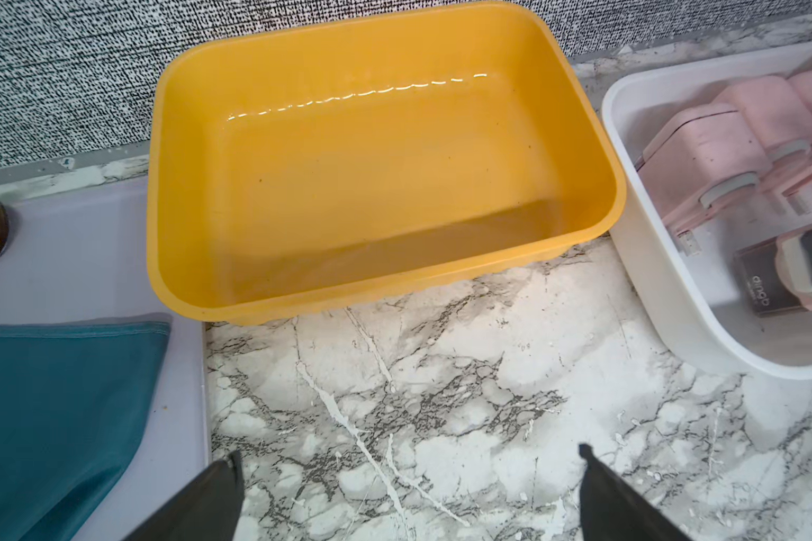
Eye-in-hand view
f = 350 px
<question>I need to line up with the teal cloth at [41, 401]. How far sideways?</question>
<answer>0.269m to the left.</answer>
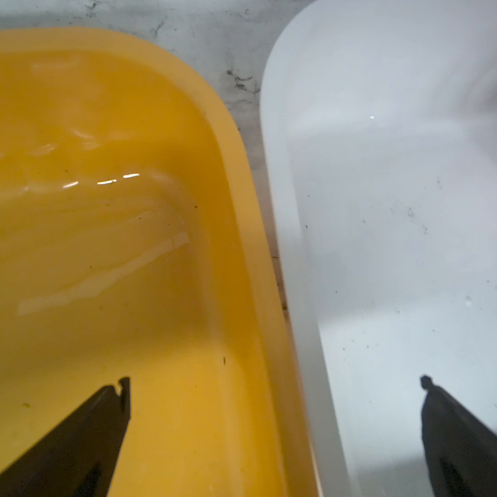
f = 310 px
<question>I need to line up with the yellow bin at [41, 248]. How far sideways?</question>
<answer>0.104m to the left.</answer>
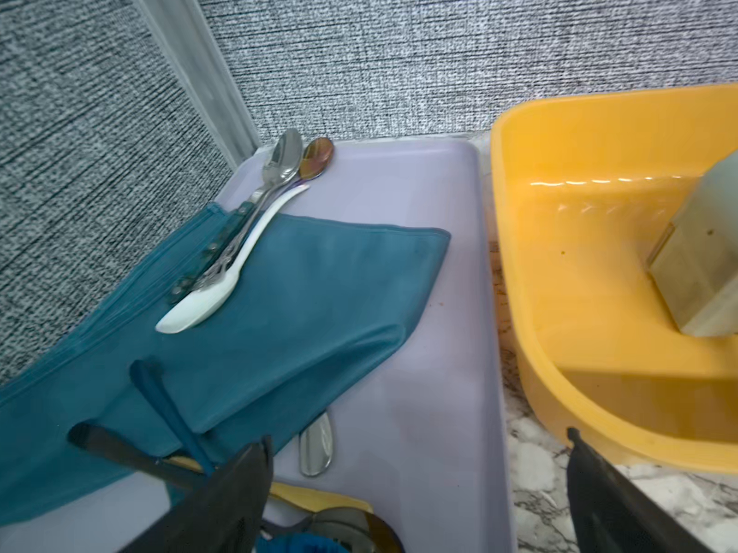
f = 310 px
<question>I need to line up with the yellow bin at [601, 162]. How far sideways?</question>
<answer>0.165m to the right.</answer>
